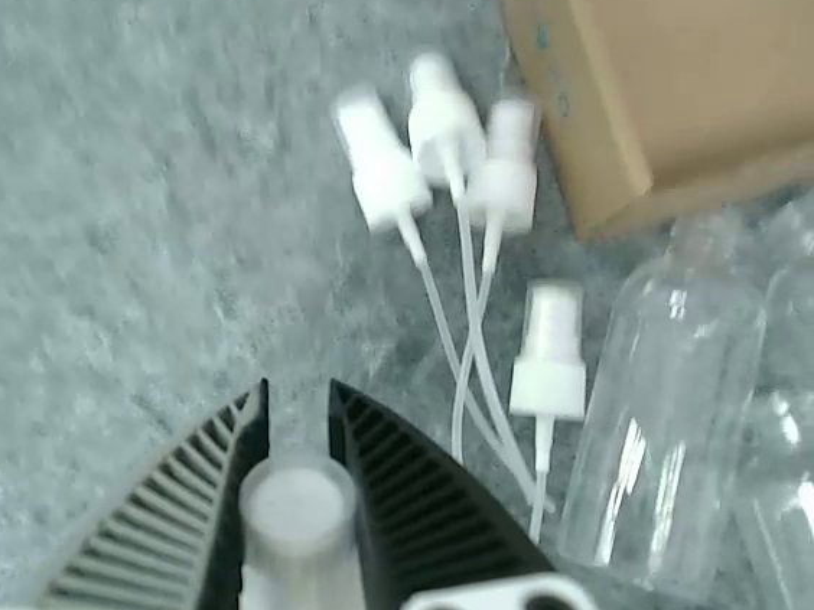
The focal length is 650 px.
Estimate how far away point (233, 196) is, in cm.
22.6
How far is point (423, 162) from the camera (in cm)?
20.7
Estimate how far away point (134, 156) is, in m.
0.231
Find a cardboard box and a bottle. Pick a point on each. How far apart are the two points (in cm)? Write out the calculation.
Cardboard box: pixel (671, 82), depth ~ 22.3 cm
Bottle: pixel (655, 469), depth ~ 20.4 cm
Offset in the image plane ~ 12.9 cm
Depth offset = 22.3 - 20.4 = 1.9 cm
Total distance = sqrt(offset in the image plane**2 + depth offset**2) = sqrt(12.9**2 + 1.9**2) = 13.0 cm
